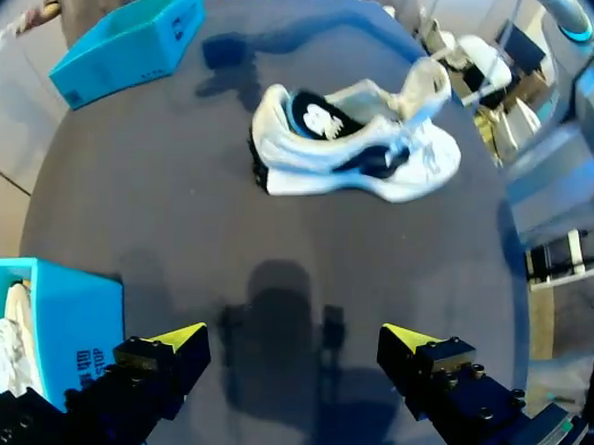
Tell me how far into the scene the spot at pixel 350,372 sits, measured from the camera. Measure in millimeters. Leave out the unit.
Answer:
225
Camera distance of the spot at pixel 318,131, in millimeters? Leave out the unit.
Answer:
228
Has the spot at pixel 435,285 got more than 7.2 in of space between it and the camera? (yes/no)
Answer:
Yes
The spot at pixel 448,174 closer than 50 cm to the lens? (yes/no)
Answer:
Yes
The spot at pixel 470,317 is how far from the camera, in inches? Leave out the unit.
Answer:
10
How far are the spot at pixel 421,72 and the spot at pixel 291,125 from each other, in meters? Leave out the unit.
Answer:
0.15
